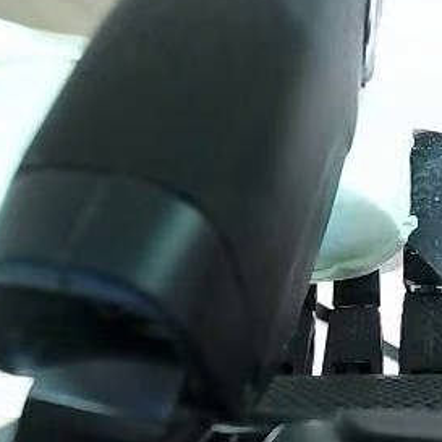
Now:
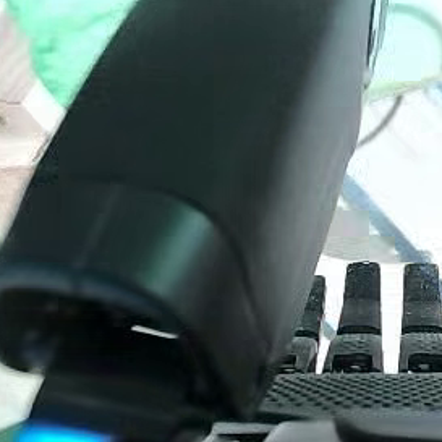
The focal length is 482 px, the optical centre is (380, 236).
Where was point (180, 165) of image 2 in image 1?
on the gripper
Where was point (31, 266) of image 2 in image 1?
on the gripper
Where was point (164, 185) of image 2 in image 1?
on the gripper
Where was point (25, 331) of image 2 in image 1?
on the gripper
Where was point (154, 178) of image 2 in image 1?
on the gripper
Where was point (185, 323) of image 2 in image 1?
on the gripper
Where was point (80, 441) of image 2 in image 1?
moved
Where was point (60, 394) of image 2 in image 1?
on the gripper
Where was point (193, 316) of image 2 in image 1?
on the gripper
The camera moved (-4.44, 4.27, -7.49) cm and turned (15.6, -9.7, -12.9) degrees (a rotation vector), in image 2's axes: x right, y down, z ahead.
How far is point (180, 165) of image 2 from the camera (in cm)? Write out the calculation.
Same point in image 1: it moves with the camera, so can't triangulate
Depth by eye ~ 5.4 cm
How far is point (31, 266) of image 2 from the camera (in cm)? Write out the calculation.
Same point in image 1: it moves with the camera, so can't triangulate
Depth by eye ~ 4.8 cm
